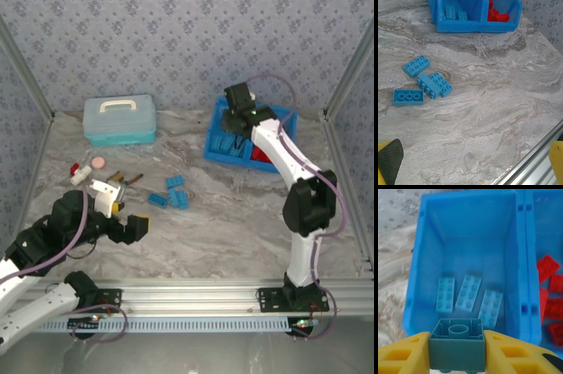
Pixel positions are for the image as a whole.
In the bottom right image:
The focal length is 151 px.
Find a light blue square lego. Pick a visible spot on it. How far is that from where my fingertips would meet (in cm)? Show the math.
Where the fingertips would meet: pixel (456, 338), depth ≈ 9.3 cm
Light blue square lego: pixel (456, 343), depth ≈ 8.2 cm
Forward = object depth - fingertip depth = 8.2 - 9.3 = -1.1 cm
Right of the fingertips ≈ 0.0 cm
Down from the fingertips ≈ -0.2 cm
Total distance = √(forward² + right² + down²) = √((-1.1)² + 0.0² + (-0.2)²) = 1.1 cm
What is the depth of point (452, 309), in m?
0.276
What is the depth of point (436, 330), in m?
0.098
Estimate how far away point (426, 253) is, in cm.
23.8
